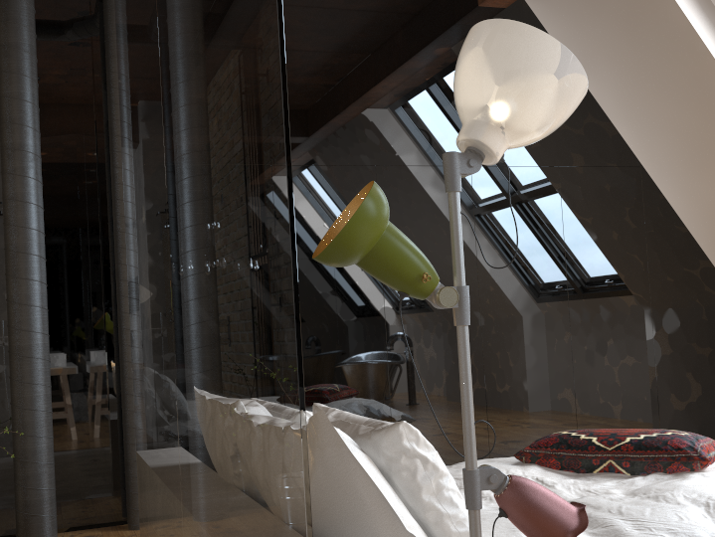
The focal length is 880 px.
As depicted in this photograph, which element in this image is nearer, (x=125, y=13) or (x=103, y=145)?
(x=125, y=13)

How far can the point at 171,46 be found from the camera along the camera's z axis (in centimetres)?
255

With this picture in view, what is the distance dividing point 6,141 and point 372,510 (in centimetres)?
338

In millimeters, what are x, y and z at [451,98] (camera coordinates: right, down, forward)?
(611, -1097, 5739)

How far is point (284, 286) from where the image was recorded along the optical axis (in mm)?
1473

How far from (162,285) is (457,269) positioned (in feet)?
5.01

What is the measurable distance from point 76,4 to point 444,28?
228 cm

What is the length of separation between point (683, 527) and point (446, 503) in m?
0.75

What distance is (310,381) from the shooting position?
5265 millimetres

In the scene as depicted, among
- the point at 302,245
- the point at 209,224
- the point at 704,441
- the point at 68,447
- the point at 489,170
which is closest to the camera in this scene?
the point at 209,224

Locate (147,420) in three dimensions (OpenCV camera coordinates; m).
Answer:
(-0.84, 0.61, 3.52)

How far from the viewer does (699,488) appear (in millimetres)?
2883

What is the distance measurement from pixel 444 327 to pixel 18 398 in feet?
8.38

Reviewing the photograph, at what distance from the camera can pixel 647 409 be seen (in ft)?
19.9

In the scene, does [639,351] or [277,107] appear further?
[639,351]

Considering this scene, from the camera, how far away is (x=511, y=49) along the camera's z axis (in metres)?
1.63

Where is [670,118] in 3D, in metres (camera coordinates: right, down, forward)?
(2.01, -0.96, 5.69)

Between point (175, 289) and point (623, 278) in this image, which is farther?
point (623, 278)

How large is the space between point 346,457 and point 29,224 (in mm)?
3132

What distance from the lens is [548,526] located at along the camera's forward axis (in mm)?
1618

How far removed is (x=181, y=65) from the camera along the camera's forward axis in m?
2.40

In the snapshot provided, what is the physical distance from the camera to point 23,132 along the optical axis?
180 inches

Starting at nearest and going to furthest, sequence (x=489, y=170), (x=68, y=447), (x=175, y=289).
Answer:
(x=175, y=289), (x=68, y=447), (x=489, y=170)
